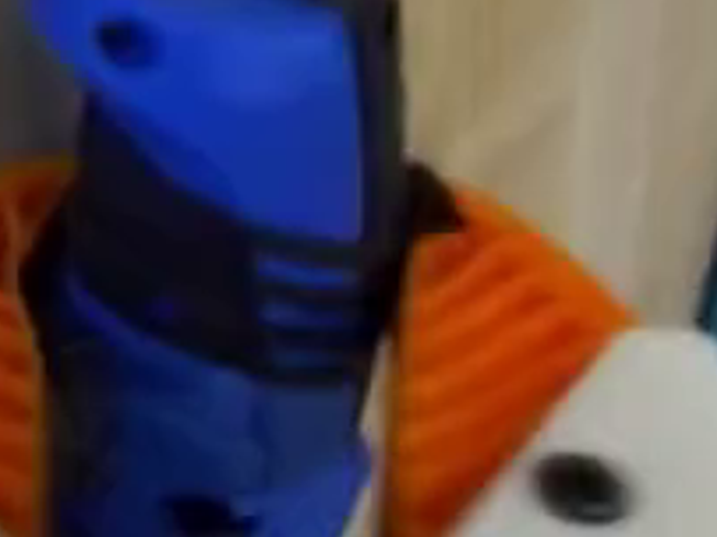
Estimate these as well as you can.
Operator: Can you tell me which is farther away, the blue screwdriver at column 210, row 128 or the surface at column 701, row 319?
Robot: surface at column 701, row 319
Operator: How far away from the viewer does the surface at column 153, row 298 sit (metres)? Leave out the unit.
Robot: 0.163
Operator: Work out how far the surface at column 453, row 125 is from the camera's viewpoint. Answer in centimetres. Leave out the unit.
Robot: 27.4
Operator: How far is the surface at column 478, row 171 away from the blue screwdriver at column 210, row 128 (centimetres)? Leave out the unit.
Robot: 14.8
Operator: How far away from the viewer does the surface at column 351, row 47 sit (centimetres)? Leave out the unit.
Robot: 15.4
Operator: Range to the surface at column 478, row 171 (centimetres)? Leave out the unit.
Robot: 29.3
